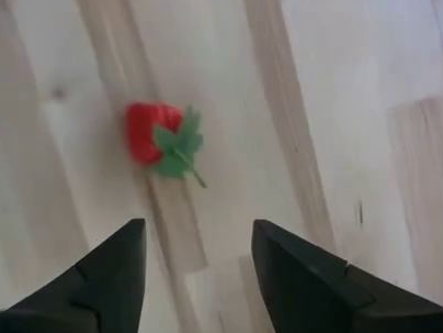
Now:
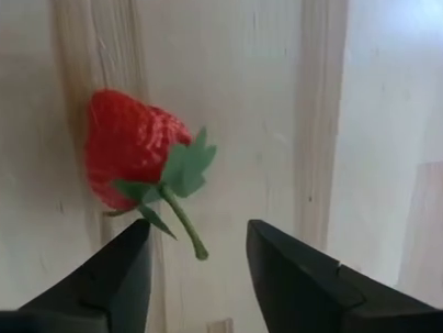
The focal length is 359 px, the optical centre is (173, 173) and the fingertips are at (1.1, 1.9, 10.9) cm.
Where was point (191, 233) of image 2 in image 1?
[196, 175]
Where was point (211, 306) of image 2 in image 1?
[238, 241]
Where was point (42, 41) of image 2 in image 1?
[94, 77]
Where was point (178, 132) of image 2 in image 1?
[174, 114]
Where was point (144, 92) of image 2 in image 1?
[155, 92]
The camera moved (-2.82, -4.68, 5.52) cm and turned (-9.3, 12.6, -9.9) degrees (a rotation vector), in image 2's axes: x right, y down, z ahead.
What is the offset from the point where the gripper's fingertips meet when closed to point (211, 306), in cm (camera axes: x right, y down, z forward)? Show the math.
Same point in image 1: (238, 241)
Lens distortion: small
Corrected for the turn = (238, 241) rotated by (9.3, -12.6, 9.9) degrees = (151, 185)
Parallax in y = 185 − 306 = -121 px
Pixels from centre = 185 − 173 = 12 px
Depth = (focal length × move down − pixels from centre × move ahead) / parallax = (359 × (-4.68) − 12 × 5.52) / (-121) = (-1680.12 − 66.24) / (-121) = -1746.36 / (-121) = 14.4 cm
Right of the camera = (x − centre x) × depth / focal length = (211 − 173) × 14.4 / 359 = 1.5 cm
Down from the camera = (y − centre y) × depth / focal length = (306 − 173) × 14.4 / 359 = 5.3 cm
From the fingertips = (right, down, depth) − fingertips = (1.5, 5.3, 14.4) − (1.1, 1.9, 10.9) = (0.4, 3.4, 3.5) cm
Would the fingertips close on that exact spot? no
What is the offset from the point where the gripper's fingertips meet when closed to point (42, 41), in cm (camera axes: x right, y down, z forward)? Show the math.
Same point in image 1: (94, 77)
Lens distortion: small
Corrected for the turn = (94, 77) rotated by (9.3, -12.6, 9.9) degrees = (24, -21)
Parallax in y = -21 − 41 = -62 px
Pixels from centre = -21 − 173 = -194 px
Depth = (focal length × move down − pixels from centre × move ahead) / parallax = (359 × (-4.68) − (-194) × 5.52) / (-62) = (-1680.12 − (-1070.88)) / (-62) = -609.24 / (-62) = 9.8 cm
Right of the camera = (x − centre x) × depth / focal length = (42 − 173) × 9.8 / 359 = -3.6 cm
Down from the camera = (y − centre y) × depth / focal length = (41 − 173) × 9.8 / 359 = -3.6 cm
From the fingertips = (right, down, depth) − fingertips = (-3.6, -3.6, 9.8) − (1.1, 1.9, 10.9) = (-4.7, -5.5, -1.1) cm
Would the fingertips close on that exact spot? no
